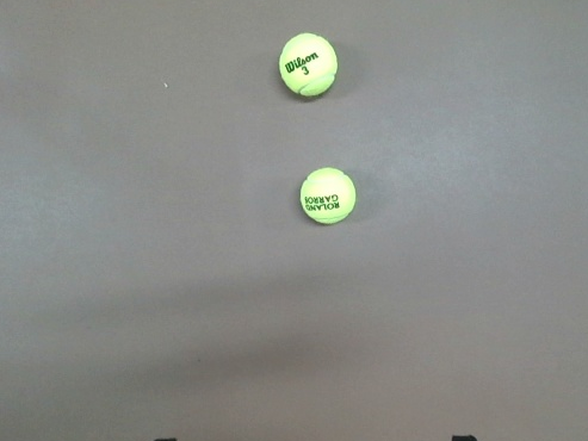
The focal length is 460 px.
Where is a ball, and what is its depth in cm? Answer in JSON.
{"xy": [308, 57], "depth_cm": 52.1}
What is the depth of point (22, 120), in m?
0.592
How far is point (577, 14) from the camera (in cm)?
57.5
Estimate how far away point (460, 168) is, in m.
0.602
